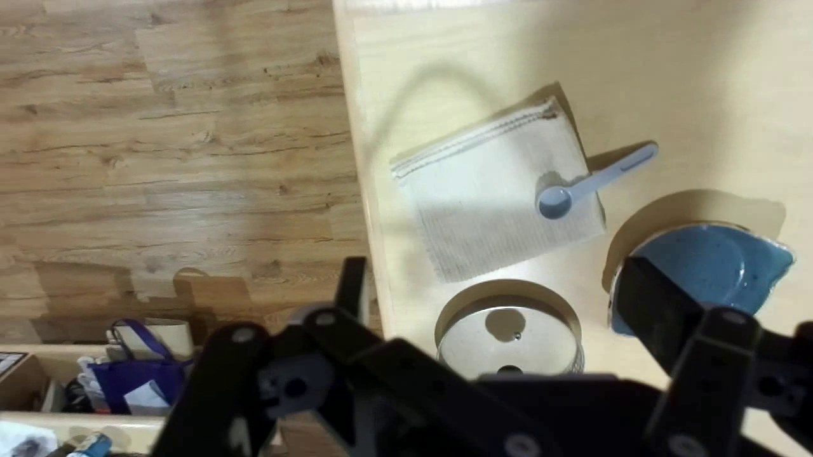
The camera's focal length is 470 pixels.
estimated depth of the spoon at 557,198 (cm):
54.8
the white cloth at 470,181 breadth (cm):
21.2
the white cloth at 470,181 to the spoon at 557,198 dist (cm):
10.4
